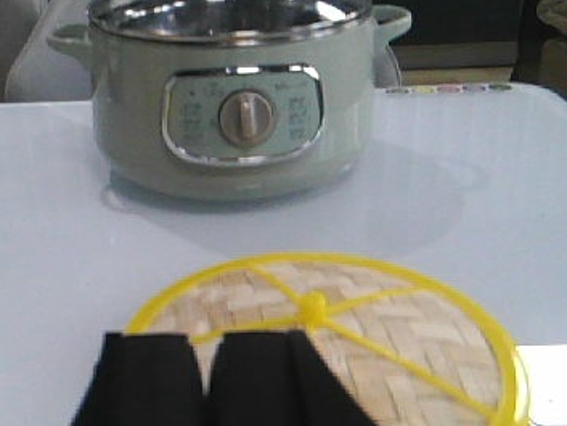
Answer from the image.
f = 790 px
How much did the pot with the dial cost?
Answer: Can't tell from the photo.
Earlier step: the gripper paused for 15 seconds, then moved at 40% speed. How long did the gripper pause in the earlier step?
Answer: 15 seconds
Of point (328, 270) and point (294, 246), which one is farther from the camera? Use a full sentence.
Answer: Looking at point (294, 246) and point (328, 270), the one further back is point (294, 246).
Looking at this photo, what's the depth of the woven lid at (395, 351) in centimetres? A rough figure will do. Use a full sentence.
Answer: The picture puts the woven lid at (395, 351) at a depth of 42cm.
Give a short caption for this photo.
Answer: Gripper near a kitchen appliance on a white table
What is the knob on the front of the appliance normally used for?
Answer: It is normally turned to change the appliance's setting.
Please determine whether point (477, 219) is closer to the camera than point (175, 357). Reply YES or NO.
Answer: NO
